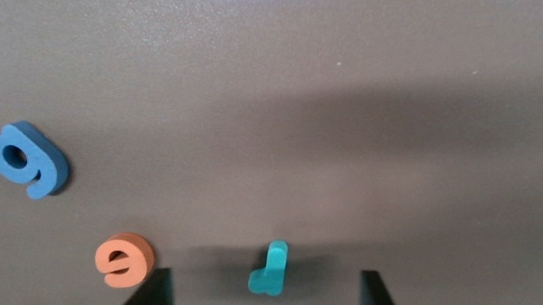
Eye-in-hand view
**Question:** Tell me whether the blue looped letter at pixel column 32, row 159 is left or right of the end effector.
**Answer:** left

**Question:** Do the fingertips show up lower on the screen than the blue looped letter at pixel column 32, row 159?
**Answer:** yes

